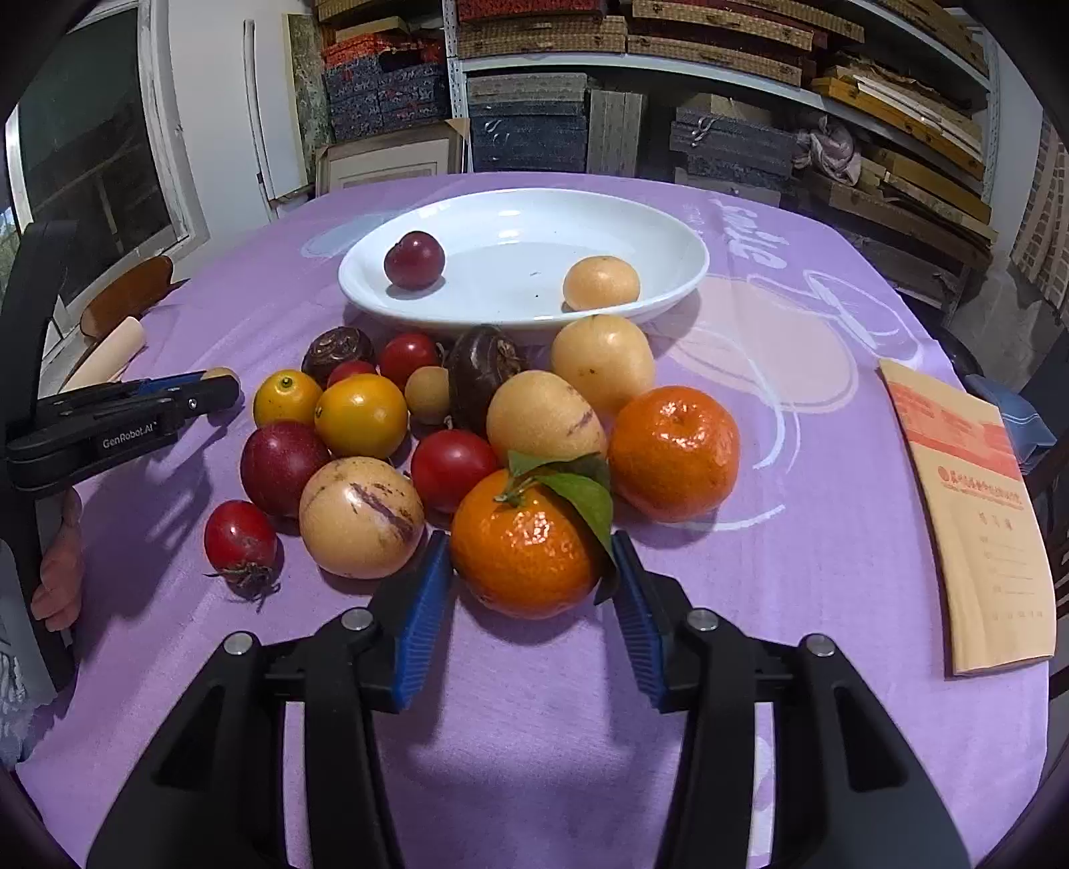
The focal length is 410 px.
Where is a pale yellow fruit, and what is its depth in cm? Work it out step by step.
Pixel: (536, 414)
Edge pixels: (487, 417), (594, 412)
Span in pixels = √((594 − 487)² + (417 − 412)²) = 107 px
Physical span ≈ 3.6 cm
Depth = focal length × physical span / span in pixels = 410 × 3.6 / 107 = 13.8 cm
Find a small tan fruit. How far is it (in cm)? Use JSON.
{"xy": [599, 282], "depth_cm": 20.9}
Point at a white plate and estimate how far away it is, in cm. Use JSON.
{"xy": [510, 245], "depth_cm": 31.6}
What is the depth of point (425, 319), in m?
0.18
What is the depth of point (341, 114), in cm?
113.6
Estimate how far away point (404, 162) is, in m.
1.13
